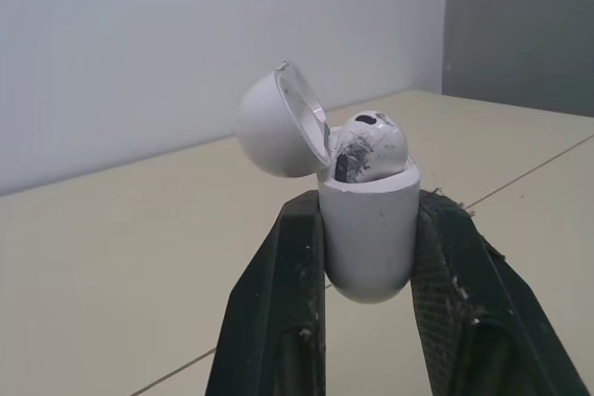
1. If you rotated the image a half turn, which side of the earbud @ column 372, row 147 would the lid be on, left or right?
A) left
B) right
B) right
2. If a cloth is pulled across the picture starting from the right edge, which gets covered first: the earbud @ column 372, row 147 or the lid?
A) the earbud
B) the lid
A) the earbud
